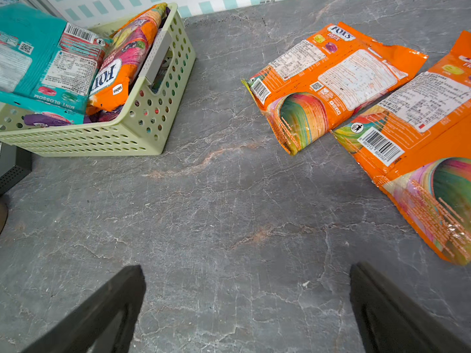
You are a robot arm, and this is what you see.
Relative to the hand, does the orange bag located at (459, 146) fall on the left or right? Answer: Right
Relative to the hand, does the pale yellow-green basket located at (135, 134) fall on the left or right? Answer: Left
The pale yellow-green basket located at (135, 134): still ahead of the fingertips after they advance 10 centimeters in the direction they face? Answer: Yes
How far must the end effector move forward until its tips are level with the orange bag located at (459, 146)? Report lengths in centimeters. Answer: Roughly 10.6 centimeters
